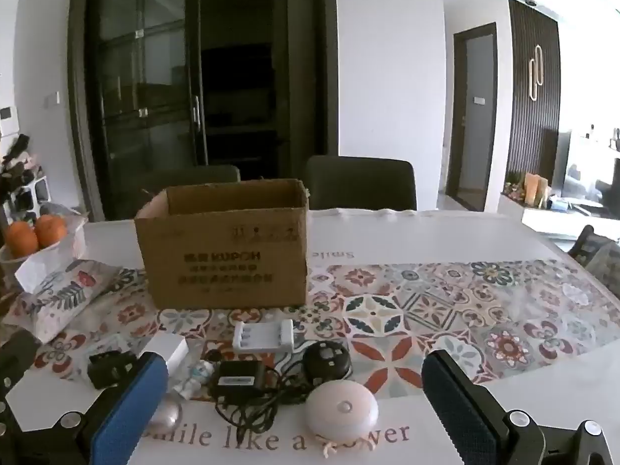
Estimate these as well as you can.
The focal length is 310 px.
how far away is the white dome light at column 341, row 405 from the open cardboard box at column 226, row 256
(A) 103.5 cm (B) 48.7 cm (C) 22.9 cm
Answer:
C
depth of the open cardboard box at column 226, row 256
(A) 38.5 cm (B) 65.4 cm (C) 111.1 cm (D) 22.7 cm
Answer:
A
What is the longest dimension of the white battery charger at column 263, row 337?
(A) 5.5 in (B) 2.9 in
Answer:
B
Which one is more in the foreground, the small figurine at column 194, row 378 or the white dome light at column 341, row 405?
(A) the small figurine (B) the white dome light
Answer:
B
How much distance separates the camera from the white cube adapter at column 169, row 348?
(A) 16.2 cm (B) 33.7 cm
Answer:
B
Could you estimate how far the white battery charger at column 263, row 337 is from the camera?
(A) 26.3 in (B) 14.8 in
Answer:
B
